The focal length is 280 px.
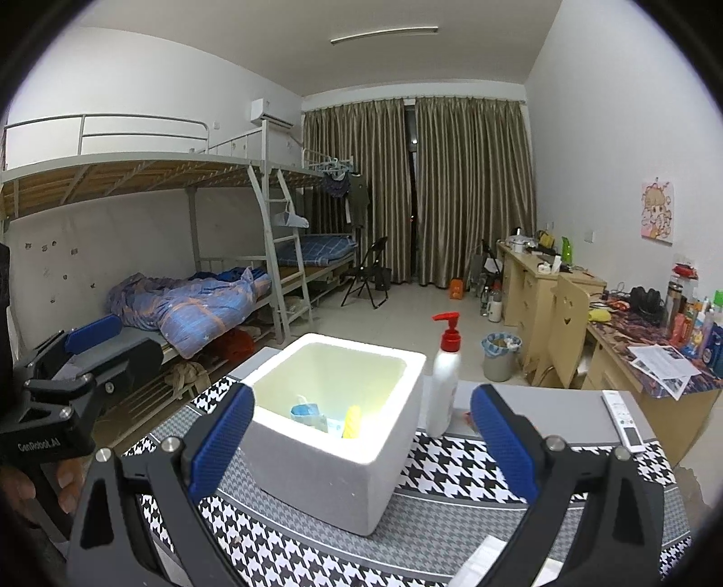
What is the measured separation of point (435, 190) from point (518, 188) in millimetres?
1154

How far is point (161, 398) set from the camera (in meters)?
1.32

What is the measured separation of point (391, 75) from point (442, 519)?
4399mm

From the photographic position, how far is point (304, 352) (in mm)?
362

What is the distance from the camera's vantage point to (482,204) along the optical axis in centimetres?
326.2

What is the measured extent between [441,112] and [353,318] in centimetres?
302.0

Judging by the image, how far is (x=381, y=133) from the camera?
11.013ft

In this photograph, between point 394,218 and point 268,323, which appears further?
point 394,218

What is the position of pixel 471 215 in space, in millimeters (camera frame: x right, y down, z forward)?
(1458, -1231, 3362)

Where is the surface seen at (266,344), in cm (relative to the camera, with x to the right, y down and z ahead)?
(-81.7, 31.5, 227.8)

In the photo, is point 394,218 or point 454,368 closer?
point 454,368

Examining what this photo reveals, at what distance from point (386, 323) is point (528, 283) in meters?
1.38

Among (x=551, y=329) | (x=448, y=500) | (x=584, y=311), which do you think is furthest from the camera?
(x=551, y=329)

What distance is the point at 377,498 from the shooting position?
22.0cm

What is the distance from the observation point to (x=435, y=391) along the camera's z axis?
367mm

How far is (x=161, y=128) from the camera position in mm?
1636

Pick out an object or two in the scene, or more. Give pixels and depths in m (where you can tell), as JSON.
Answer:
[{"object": "pump bottle", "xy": [442, 384], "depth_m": 0.359}, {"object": "houndstooth cloth", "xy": [456, 473], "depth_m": 0.320}, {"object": "blue-topped pouch", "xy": [305, 412], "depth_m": 0.313}, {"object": "white foam box", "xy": [335, 432]}]

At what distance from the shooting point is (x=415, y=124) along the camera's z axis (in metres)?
3.25
